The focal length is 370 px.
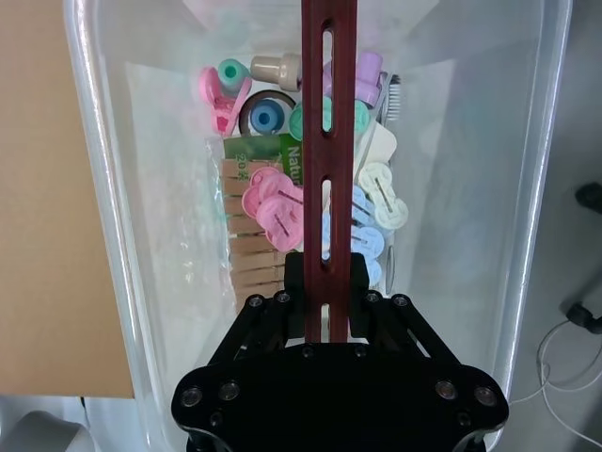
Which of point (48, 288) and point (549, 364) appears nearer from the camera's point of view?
point (48, 288)

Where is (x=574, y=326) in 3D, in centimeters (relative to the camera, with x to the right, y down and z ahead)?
(81.0, 29.4, 107.6)

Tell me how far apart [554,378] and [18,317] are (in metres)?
1.404

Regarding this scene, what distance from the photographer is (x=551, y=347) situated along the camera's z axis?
110.8 cm

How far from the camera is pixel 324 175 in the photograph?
0.482 feet

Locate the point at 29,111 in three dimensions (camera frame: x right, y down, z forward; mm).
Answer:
(-281, -119, 380)

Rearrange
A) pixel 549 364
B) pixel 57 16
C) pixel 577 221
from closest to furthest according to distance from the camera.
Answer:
1. pixel 57 16
2. pixel 577 221
3. pixel 549 364

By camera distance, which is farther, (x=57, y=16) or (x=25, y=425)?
(x=25, y=425)

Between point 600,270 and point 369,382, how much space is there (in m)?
1.238

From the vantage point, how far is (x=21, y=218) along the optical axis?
1.380ft

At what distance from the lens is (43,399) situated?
658 millimetres

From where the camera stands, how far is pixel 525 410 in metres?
1.215

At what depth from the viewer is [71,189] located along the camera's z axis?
41.2cm

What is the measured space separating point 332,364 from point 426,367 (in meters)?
0.029

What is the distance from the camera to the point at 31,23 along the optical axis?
0.352 metres

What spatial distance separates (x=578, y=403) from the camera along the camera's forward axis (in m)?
1.207

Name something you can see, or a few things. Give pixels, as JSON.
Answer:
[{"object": "slotted handle", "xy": [328, 141]}, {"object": "basket", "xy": [175, 217]}]

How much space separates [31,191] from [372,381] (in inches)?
17.66
